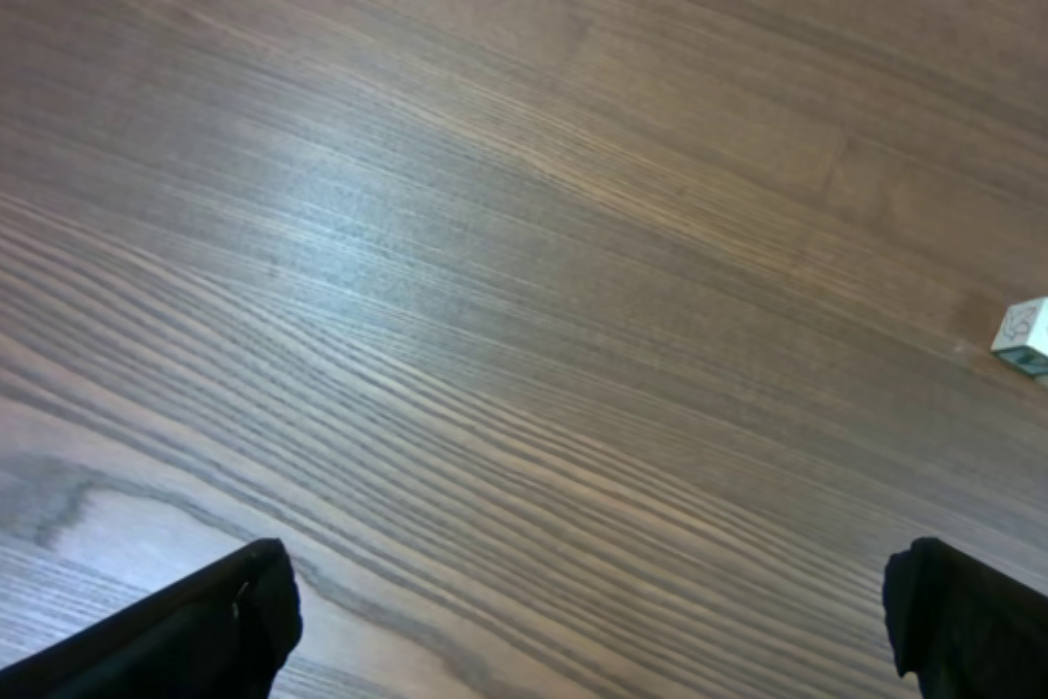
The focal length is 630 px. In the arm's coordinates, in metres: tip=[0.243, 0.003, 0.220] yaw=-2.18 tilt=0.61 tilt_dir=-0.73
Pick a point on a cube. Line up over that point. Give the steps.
Cube: pixel (1047, 329)
Going straight down, the gripper lands at: (561, 483)
Gap right in the image: about 0.251 m
Gap up in the image: about 0.082 m
Image right, in the arm's axes = (cos(yaw), sin(yaw)) = (cos(-2.18), sin(-2.18)) = (-0.572, -0.820)
Image up, in the arm's axes = (-sin(yaw), cos(yaw)) = (0.820, -0.572)
Move = gap right * image right + gap up * image up = 0.251 * (-0.572, -0.820) + 0.082 * (0.820, -0.572) = (-0.076, -0.253) m
Target = tip + move = (0.243, 0.003) + (-0.076, -0.253) = (0.167, -0.250) m
Length of the move = sqrt((-0.076)^2 + (-0.253)^2) = 0.264 m
Already lined up (within 0.02 m)? 0.264 >= 0.02, so no
